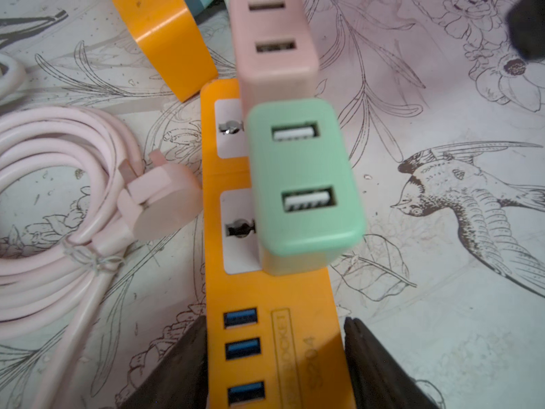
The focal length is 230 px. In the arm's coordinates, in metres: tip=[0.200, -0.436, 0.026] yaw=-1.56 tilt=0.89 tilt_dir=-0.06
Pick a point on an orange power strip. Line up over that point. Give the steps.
Orange power strip: pixel (303, 293)
Going straight down, the gripper lands at: (280, 329)
Offset right in the image ≈ 0.006 m
Offset up in the image ≈ 0.012 m
Image right, in the arm's axes = (cos(yaw), sin(yaw)) = (cos(-1.56), sin(-1.56)) = (0.011, -1.000)
Image up, in the arm's axes = (-sin(yaw), cos(yaw)) = (1.000, 0.011)
Move = offset right × image right + offset up × image up = 0.006 × (0.011, -1.000) + 0.012 × (1.000, 0.011) = (0.012, -0.006) m
Goal = tip + move = (0.200, -0.436) + (0.012, -0.006) = (0.212, -0.442) m
Distance to move = √(0.012² + (-0.006)²) = 0.013 m
Lined up already (within 0.02 m)? 0.013 < 0.02, so yes
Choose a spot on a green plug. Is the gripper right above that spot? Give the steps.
Green plug: pixel (303, 178)
Going straight down, the gripper lands at: (280, 329)
Offset right in the image ≈ 0.000 m
Offset up in the image ≈ 0.035 m
Image right, in the arm's axes = (cos(yaw), sin(yaw)) = (cos(-1.56), sin(-1.56)) = (0.011, -1.000)
Image up, in the arm's axes = (-sin(yaw), cos(yaw)) = (1.000, 0.011)
Move = offset right × image right + offset up × image up = 0.000 × (0.011, -1.000) + 0.035 × (1.000, 0.011) = (0.035, 0.000) m
Goal = tip + move = (0.200, -0.436) + (0.035, 0.000) = (0.235, -0.436) m
Distance to move = √(0.035² + 0.000²) = 0.035 m
Lined up (within 0.02 m)? 0.035 ≥ 0.02, so no
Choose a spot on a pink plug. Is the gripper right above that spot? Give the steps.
Pink plug: pixel (274, 67)
Going straight down, the gripper lands at: (280, 329)
Offset right in the image ≈ -0.007 m
Offset up in the image ≈ 0.061 m
Image right, in the arm's axes = (cos(yaw), sin(yaw)) = (cos(-1.56), sin(-1.56)) = (0.011, -1.000)
Image up, in the arm's axes = (-sin(yaw), cos(yaw)) = (1.000, 0.011)
Move = offset right × image right + offset up × image up = -0.007 × (0.011, -1.000) + 0.061 × (1.000, 0.011) = (0.061, 0.008) m
Goal = tip + move = (0.200, -0.436) + (0.061, 0.008) = (0.261, -0.428) m
Distance to move = √(0.061² + 0.008²) = 0.062 m
Lined up (within 0.02 m)? 0.062 ≥ 0.02, so no
